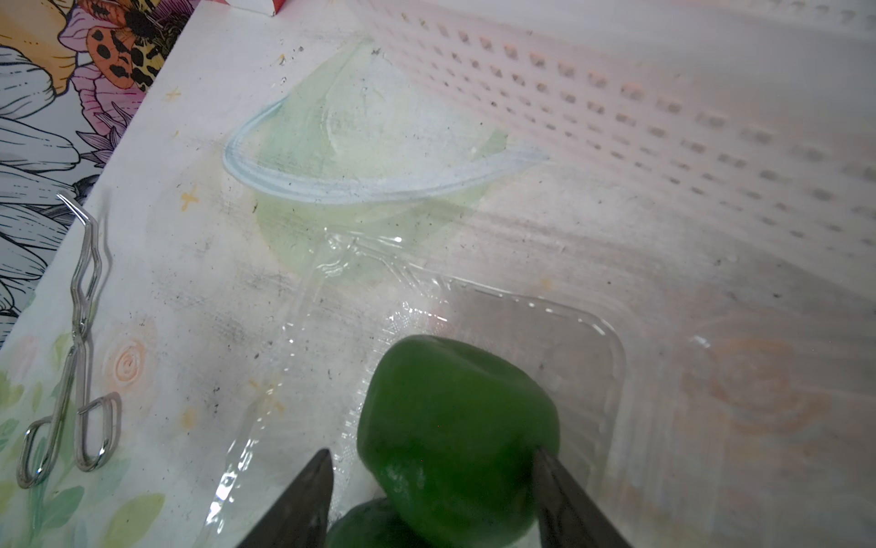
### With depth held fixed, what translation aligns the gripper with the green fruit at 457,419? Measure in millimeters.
8mm to the right and 9mm up in the gripper frame.

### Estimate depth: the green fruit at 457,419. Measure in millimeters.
Roughly 97mm from the viewpoint.

